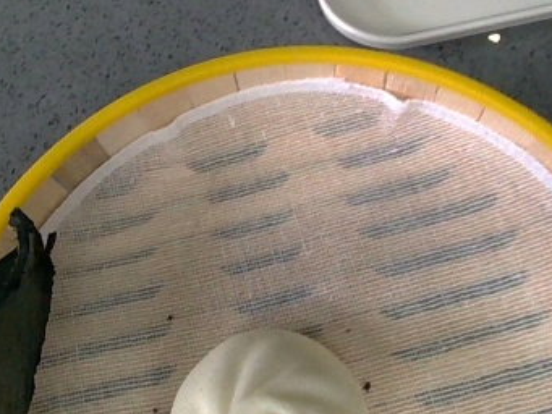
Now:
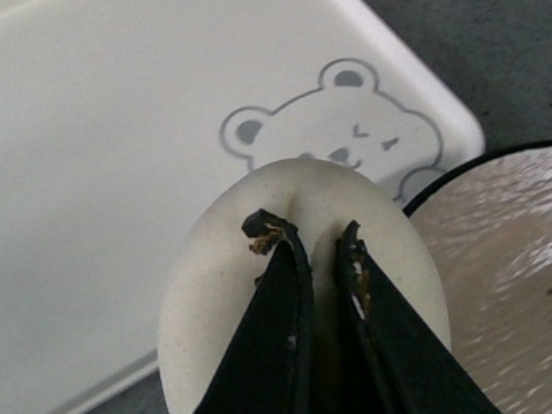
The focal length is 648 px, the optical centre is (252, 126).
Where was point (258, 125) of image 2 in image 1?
out of view
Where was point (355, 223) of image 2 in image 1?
on the gripper
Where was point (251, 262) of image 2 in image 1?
moved
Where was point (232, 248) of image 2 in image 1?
moved
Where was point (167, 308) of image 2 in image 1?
moved
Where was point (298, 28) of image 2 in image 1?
out of view
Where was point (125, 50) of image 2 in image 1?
out of view
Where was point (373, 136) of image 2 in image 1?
out of view
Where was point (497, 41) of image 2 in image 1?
out of view
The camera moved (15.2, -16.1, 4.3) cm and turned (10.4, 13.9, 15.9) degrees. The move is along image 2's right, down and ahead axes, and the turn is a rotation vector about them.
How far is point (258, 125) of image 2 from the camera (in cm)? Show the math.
Same point in image 1: out of view, so can't triangulate
Depth by eye ≈ 37.2 cm
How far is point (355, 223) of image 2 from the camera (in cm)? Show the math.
Same point in image 1: it moves with the camera, so can't triangulate
Depth by eye ≈ 10.2 cm
